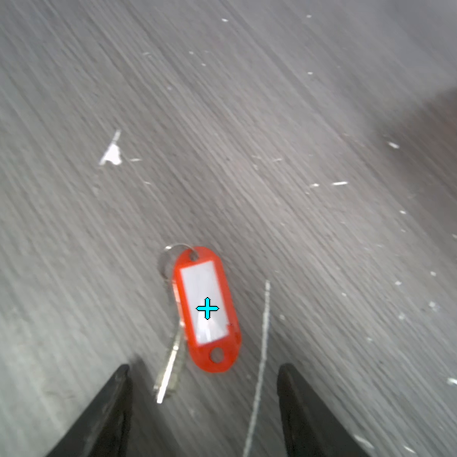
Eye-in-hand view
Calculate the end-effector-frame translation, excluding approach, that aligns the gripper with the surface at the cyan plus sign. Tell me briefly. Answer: You'd go 0.1 cm to the right and 1.2 cm up.
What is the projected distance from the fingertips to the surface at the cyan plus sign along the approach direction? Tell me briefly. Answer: Roughly 2.1 cm.
